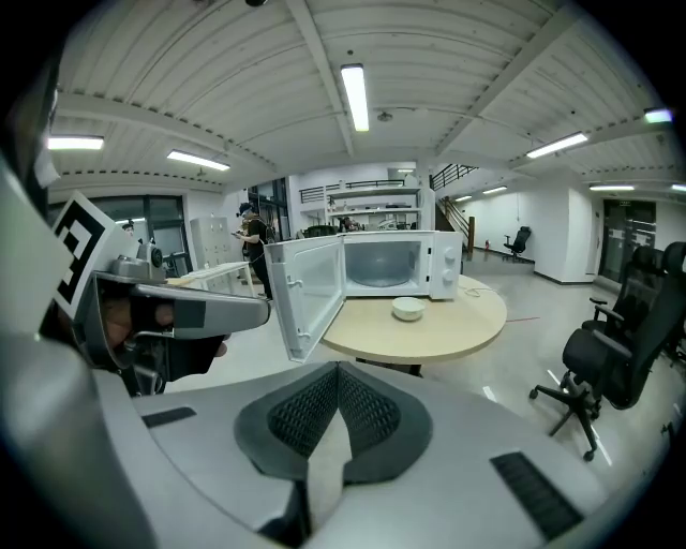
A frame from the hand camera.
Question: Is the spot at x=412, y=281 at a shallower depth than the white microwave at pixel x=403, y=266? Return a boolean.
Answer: true

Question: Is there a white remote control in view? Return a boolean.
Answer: false

